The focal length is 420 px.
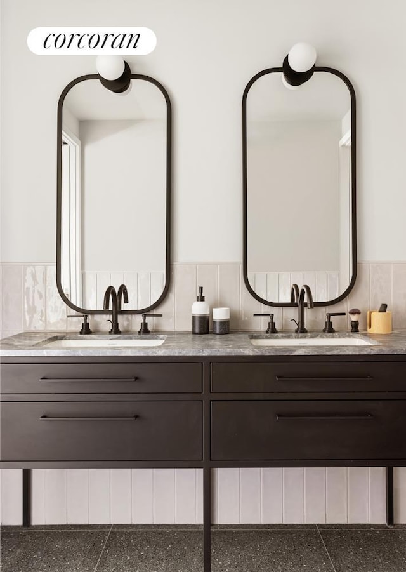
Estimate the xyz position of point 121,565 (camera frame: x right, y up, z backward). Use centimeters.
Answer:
(-33, -115, -172)

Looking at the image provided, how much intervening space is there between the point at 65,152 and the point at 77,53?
0.49 meters

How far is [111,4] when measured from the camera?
204 centimetres

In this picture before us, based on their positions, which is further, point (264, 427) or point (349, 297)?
point (349, 297)

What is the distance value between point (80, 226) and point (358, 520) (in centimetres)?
196

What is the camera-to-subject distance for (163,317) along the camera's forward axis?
2.05m

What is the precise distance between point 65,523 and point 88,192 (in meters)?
1.61

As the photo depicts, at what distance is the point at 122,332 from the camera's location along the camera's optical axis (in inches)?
78.9

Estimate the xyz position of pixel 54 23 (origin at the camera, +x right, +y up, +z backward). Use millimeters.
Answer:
(-729, 1290, -2057)

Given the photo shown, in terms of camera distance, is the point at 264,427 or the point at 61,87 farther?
the point at 61,87

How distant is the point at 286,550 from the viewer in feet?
5.98

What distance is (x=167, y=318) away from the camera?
2059mm

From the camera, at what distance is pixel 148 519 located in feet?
6.64

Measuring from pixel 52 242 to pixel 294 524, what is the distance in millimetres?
1800

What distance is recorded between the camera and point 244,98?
2.02 metres

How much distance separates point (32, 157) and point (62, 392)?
1.19 m

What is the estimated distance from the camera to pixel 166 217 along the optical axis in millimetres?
2035

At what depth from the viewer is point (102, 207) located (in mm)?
2033

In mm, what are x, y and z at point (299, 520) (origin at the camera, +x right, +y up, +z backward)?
(468, -1134, -2020)

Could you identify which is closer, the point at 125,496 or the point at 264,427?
the point at 264,427

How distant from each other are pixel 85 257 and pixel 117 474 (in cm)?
107
